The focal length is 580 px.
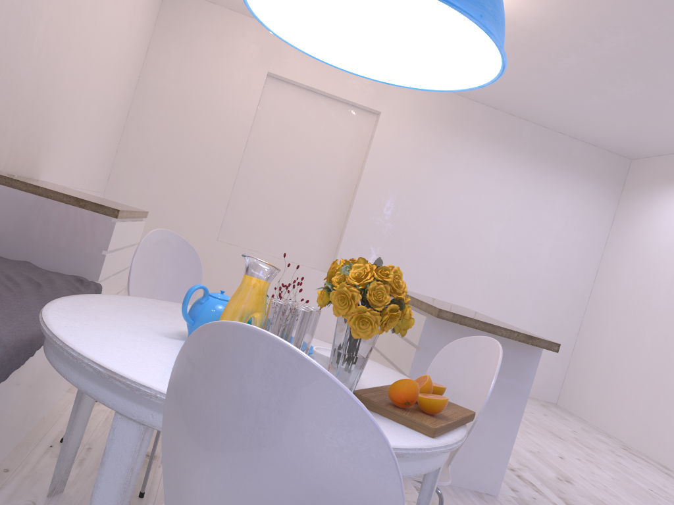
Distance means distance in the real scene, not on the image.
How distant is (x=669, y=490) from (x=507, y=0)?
365 centimetres

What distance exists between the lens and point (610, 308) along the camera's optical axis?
628 cm

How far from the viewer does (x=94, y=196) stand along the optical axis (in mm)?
3542

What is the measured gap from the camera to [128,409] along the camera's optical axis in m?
1.09

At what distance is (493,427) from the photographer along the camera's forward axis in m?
2.95

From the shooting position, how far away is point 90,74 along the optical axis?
4.12m

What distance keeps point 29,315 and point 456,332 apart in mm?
1887

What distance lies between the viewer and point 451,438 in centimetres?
134

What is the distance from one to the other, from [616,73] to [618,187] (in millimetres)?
2406

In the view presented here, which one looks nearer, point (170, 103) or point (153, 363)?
point (153, 363)

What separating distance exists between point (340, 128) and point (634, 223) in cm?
333

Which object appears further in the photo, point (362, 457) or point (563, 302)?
point (563, 302)

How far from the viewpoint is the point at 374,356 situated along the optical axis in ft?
11.3

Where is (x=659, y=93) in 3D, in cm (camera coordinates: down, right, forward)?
(-128, 260, 472)

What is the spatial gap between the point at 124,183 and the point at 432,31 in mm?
4854

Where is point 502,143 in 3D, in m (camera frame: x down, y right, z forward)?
(-1.20, 1.81, 6.37)

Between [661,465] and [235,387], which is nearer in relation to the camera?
[235,387]

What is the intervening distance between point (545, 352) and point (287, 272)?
308cm

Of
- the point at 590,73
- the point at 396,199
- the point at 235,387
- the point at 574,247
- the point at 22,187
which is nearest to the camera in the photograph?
the point at 235,387

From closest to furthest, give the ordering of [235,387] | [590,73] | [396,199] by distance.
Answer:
[235,387], [590,73], [396,199]

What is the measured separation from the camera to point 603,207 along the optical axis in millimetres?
6636

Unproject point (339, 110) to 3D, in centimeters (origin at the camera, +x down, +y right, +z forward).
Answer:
(-151, 3, 617)

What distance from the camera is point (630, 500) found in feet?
12.0
